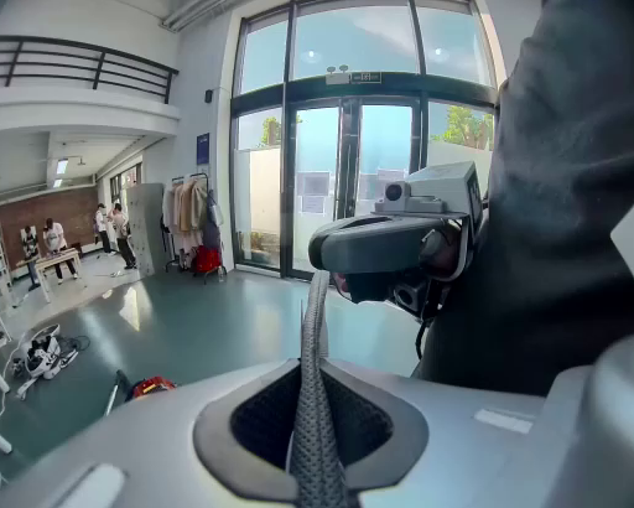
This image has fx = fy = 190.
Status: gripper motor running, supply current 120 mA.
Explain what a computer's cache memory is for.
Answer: Cache memory keeps frequently used data close to the processor so it can be accessed faster.
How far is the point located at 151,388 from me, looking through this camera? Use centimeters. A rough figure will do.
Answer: approximately 50 cm
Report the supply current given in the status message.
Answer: 120 mA
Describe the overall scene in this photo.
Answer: This is a wide-angle view of a bright indoor space with a shiny green floor, white walls and tall dark-framed glass doors. A dark gripper-like device with a small camera on top is in the foreground beside someone in dark clothing. Several people are in the background on the left, near a table.
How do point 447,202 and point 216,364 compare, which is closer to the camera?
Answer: point 447,202
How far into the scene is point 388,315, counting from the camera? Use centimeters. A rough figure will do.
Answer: approximately 192 cm
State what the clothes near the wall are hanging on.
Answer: The clothes are hanging on a clothes rack.
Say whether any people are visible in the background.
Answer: Yes, several people.
